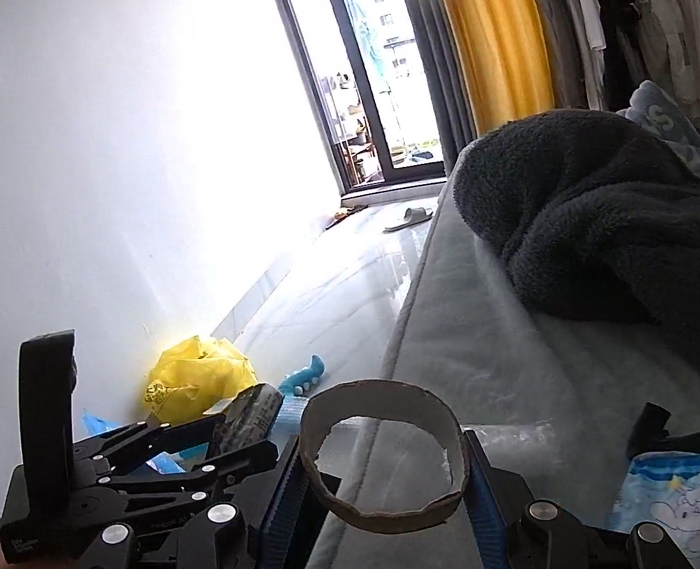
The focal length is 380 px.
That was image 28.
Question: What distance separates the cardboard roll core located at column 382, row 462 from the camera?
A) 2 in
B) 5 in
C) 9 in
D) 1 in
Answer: C) 9 in

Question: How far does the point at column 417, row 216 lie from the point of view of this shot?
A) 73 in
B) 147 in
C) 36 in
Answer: A) 73 in

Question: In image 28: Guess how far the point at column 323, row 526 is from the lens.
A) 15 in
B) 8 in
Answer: B) 8 in

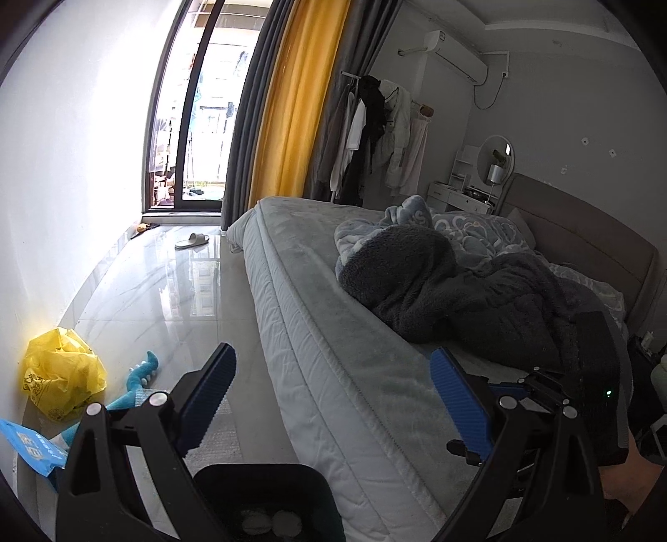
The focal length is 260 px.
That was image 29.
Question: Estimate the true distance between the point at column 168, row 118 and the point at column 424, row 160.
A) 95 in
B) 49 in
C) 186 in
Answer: A) 95 in

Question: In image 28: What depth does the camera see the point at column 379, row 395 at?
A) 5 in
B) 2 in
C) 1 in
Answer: A) 5 in

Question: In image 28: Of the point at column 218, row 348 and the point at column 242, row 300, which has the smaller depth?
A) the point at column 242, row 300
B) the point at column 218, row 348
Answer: B) the point at column 218, row 348

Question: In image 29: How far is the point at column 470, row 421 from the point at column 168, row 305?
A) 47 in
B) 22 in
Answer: A) 47 in

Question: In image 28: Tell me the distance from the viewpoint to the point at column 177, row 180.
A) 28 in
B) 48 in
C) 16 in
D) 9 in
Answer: B) 48 in

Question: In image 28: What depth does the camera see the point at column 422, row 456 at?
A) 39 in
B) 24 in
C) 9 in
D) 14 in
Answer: C) 9 in

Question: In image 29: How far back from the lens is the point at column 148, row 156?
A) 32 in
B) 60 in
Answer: B) 60 in

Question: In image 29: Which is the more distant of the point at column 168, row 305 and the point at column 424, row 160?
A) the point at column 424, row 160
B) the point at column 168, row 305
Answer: A) the point at column 424, row 160

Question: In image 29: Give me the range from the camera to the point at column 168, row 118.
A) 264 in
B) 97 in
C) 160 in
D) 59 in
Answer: D) 59 in

